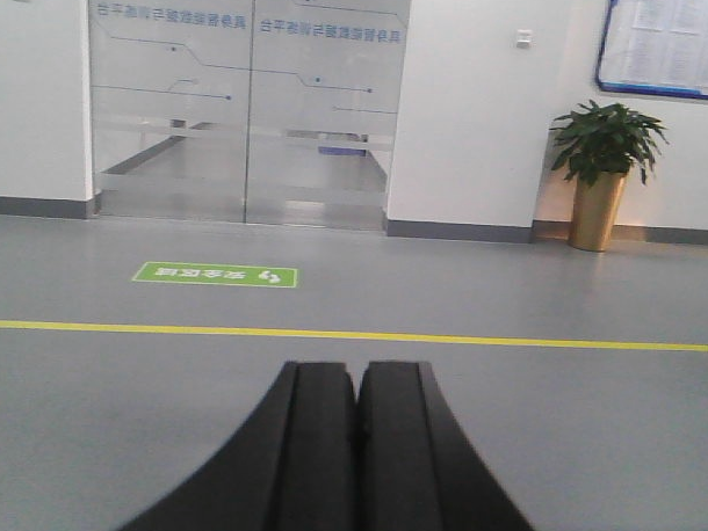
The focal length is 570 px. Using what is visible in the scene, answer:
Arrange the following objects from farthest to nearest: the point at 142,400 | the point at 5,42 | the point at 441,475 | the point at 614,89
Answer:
1. the point at 614,89
2. the point at 5,42
3. the point at 142,400
4. the point at 441,475

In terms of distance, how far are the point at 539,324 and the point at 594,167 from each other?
146.2 cm

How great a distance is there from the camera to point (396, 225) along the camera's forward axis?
372.9 centimetres

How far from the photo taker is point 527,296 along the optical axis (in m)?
2.854

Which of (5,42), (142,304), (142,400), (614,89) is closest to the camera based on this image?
(142,400)

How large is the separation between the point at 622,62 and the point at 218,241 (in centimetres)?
287.1

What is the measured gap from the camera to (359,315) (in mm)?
2476

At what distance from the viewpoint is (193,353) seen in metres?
2.049

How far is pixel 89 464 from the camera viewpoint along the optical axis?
4.882 ft

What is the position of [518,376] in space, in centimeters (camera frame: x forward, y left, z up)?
(209.9, -59.5, -40.1)

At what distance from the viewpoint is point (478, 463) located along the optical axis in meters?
0.109

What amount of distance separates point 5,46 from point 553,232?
3.587 metres

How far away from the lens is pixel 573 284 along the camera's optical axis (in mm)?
3077

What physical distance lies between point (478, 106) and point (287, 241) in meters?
1.467

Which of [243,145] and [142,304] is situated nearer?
[142,304]

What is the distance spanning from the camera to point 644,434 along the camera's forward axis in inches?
71.89

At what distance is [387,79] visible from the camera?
3.475 meters

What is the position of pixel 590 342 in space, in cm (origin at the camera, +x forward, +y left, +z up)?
(239.4, -97.6, -31.8)

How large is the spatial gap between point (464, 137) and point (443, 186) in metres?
0.333

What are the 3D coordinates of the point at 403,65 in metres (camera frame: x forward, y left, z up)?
(3.436, -0.303, 1.227)

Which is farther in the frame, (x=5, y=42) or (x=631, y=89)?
(x=631, y=89)

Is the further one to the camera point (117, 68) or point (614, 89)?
point (614, 89)

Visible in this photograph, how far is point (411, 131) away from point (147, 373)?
90.22 inches
